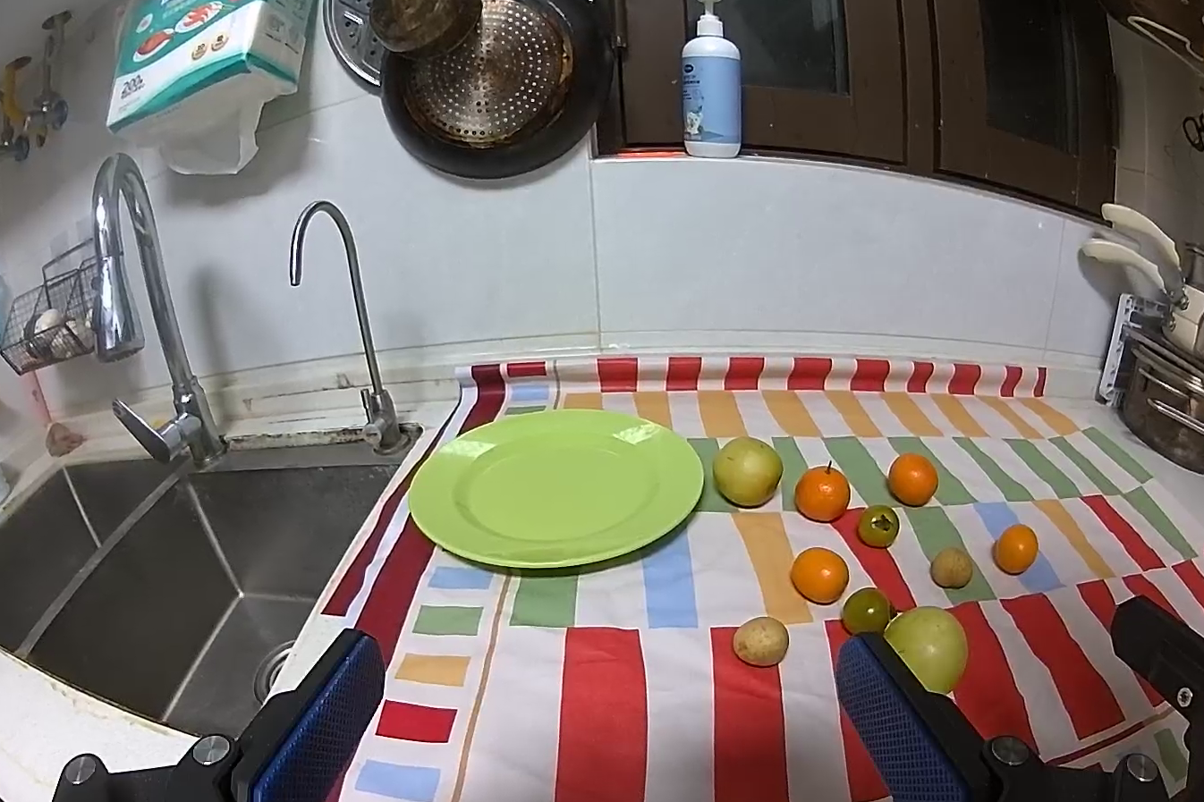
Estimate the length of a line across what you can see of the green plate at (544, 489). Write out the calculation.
Real size ≈ 21.8 cm
Edge pixels: (408, 497), (702, 480)
Apparent size = √((702 − 408)² + (497 − 480)²) = 294 px
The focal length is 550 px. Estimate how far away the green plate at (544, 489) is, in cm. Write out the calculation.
Depth = focal length × real size / apparent size = 550 × 21.8 / 294 = 40.8 cm
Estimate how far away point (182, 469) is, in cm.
53.5
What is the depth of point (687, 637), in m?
0.293
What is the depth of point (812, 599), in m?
0.304
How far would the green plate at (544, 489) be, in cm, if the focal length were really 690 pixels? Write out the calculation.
Depth = focal length × real size / apparent size = 690 × 21.8 / 294 = 51.2 cm
